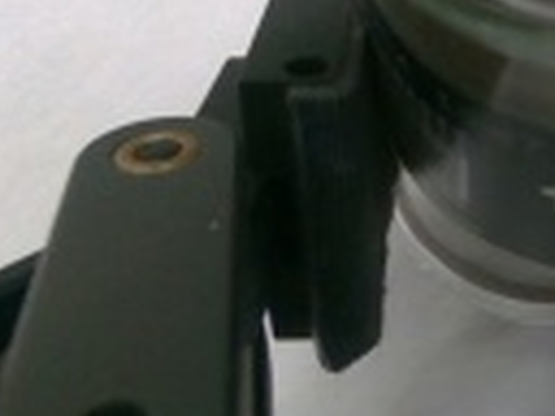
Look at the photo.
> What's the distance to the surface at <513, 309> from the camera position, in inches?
4.2 in
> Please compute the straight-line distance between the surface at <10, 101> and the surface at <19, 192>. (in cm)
1.4 cm
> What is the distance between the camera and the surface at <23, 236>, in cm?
14.3 cm
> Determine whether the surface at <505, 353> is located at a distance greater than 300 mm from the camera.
no
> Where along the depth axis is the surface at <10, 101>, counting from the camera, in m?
0.150 m
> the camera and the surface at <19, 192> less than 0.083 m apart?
no
